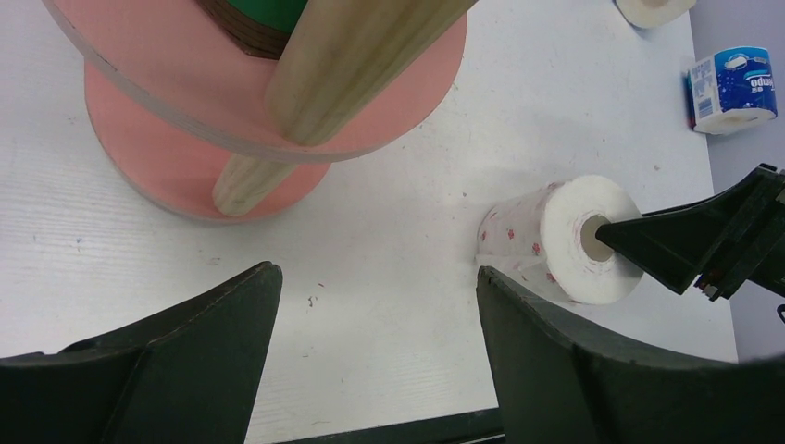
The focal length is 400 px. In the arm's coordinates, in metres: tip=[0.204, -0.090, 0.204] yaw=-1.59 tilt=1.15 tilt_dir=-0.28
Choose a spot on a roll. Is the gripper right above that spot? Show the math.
Roll: pixel (538, 242)
Spot straight below the gripper: (263, 288)
Error right in the picture ≈ 0.201 m
Error up in the picture ≈ 0.040 m
Picture right, in the arm's axes = (cos(yaw), sin(yaw)) = (cos(-1.59), sin(-1.59)) = (-0.019, -1.000)
Picture up, in the arm's axes = (-sin(yaw), cos(yaw)) = (1.000, -0.019)
Move = error right × picture right + error up × picture up = 0.201 × (-0.019, -1.000) + 0.040 × (1.000, -0.019) = (0.036, -0.202) m
Target = tip + move = (0.204, -0.090) + (0.036, -0.202) = (0.240, -0.292) m
Distance to move = √(0.036² + (-0.202)²) = 0.205 m
Lined up (within 0.02 m)? 0.205 ≥ 0.02, so no
